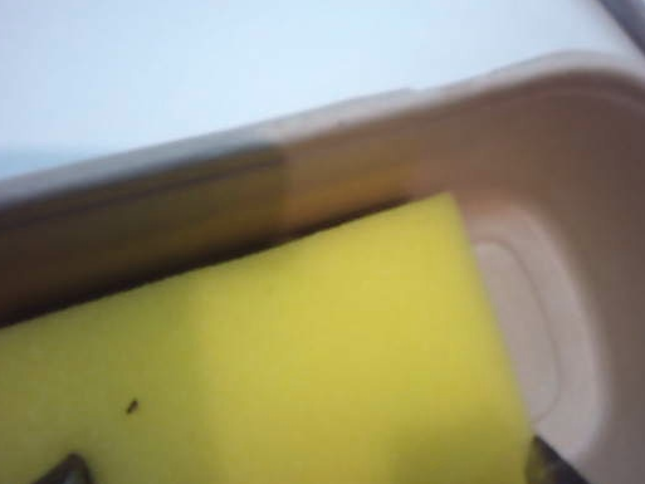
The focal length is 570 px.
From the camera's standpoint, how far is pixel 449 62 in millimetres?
164

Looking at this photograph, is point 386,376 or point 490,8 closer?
point 386,376

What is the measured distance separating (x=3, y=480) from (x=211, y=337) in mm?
41

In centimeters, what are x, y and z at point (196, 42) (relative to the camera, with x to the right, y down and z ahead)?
(-3.3, -5.2, 15.2)

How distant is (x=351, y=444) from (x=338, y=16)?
0.374ft

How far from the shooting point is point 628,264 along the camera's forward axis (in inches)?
5.64

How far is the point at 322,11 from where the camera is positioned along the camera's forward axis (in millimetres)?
160

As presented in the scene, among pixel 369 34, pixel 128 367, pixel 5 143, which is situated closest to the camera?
pixel 128 367

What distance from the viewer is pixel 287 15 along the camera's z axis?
0.158m

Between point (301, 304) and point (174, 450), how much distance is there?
34 millimetres

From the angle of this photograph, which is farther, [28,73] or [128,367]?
[28,73]

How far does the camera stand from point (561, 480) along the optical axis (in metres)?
0.085

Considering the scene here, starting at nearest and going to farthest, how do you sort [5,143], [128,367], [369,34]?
[128,367] → [5,143] → [369,34]

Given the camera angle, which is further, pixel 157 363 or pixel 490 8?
pixel 490 8

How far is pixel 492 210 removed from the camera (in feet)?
0.509

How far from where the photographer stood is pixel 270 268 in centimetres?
11.3

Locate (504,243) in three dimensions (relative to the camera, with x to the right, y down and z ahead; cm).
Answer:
(5.1, 0.0, 15.7)

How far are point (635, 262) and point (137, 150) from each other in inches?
5.07

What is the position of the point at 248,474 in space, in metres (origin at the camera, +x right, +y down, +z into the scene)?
(-0.013, 0.043, 0.106)

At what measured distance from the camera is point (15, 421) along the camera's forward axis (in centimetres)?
10.0

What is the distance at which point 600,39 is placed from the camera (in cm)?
17.4

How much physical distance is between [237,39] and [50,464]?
0.358ft

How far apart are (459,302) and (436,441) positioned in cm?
2.9
